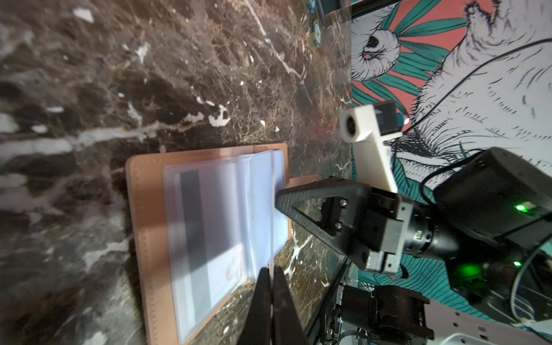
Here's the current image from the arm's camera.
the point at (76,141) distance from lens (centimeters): 8
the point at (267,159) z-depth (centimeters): 18
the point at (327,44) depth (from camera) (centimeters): 39
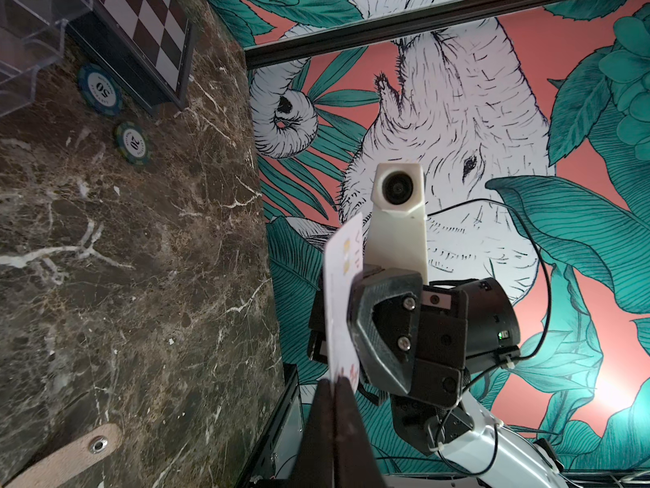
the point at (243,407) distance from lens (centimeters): 45
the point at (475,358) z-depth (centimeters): 23
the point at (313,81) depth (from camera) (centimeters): 66
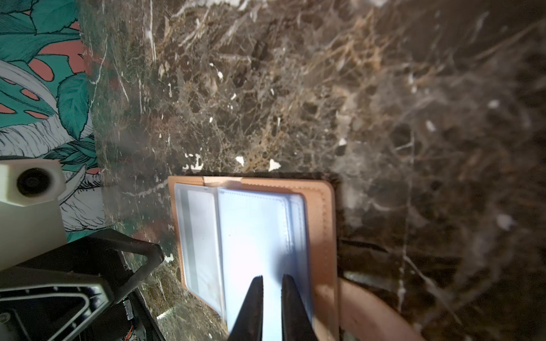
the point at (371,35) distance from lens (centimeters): 7
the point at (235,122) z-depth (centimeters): 12
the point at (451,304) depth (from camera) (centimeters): 6
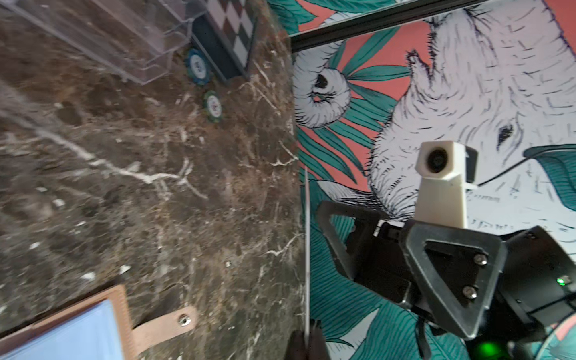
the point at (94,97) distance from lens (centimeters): 23
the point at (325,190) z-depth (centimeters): 73
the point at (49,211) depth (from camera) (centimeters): 19
